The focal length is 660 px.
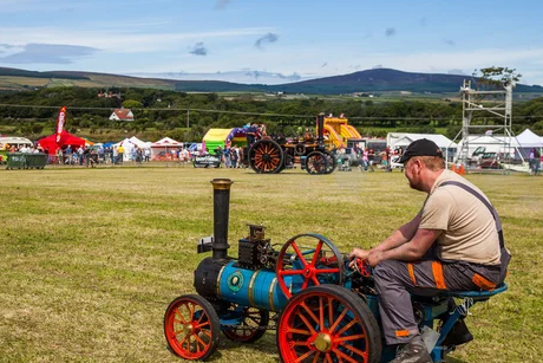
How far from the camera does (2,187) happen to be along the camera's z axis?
18922 millimetres

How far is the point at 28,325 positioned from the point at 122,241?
4.14 m

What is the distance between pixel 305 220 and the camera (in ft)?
40.1

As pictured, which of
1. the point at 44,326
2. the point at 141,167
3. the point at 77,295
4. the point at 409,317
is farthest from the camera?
the point at 141,167

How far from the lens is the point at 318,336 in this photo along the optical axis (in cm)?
411

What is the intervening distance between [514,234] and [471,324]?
18.6 ft

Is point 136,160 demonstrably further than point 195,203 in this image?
Yes

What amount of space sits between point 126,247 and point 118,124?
238ft

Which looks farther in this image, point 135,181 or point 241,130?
point 241,130

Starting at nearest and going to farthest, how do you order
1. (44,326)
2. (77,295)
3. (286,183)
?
(44,326), (77,295), (286,183)

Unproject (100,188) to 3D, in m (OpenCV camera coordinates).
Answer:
(-4.87, 0.20, 18.92)

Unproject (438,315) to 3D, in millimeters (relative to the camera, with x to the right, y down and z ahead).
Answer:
(1081, 863, 4288)

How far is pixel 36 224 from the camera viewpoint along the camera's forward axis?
11273 mm

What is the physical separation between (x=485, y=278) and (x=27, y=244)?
7200 mm

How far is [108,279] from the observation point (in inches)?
288

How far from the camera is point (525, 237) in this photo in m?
10.9

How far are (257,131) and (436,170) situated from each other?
2659cm

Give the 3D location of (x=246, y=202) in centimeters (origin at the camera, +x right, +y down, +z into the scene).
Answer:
(-57, 48, 1501)

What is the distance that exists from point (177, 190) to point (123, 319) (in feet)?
41.5

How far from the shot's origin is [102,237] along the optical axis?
10030mm

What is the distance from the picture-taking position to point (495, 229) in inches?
160

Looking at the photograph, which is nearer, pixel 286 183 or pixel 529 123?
pixel 286 183

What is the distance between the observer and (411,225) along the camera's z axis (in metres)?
4.37
